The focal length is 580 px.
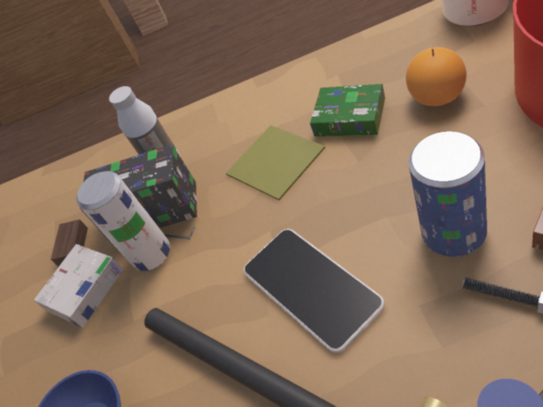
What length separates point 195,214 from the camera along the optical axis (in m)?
0.731

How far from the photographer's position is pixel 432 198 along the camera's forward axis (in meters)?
0.521

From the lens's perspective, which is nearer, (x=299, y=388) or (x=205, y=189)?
(x=299, y=388)

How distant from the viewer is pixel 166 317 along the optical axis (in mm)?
622

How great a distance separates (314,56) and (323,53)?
0.014 metres

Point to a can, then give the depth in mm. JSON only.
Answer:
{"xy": [123, 220], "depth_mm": 629}

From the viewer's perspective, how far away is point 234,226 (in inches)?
27.75

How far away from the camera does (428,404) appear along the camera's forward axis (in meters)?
0.484

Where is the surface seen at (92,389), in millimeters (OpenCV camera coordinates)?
(-189, 197, 608)

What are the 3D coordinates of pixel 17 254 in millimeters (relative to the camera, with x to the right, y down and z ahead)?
(-351, 71, 793)

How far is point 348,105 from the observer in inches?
29.06

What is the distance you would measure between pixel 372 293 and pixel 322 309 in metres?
0.054

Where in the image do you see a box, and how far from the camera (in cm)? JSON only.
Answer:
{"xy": [348, 111], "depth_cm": 73.2}

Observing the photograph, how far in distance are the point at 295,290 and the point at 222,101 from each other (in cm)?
36.6

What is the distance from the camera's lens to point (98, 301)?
0.691 m

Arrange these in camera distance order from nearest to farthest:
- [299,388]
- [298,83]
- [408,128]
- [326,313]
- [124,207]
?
[299,388] < [326,313] < [124,207] < [408,128] < [298,83]

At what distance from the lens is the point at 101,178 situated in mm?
625

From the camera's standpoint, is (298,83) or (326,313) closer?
(326,313)

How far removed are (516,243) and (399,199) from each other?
134mm

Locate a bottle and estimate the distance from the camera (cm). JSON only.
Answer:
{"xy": [138, 122], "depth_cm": 73.2}
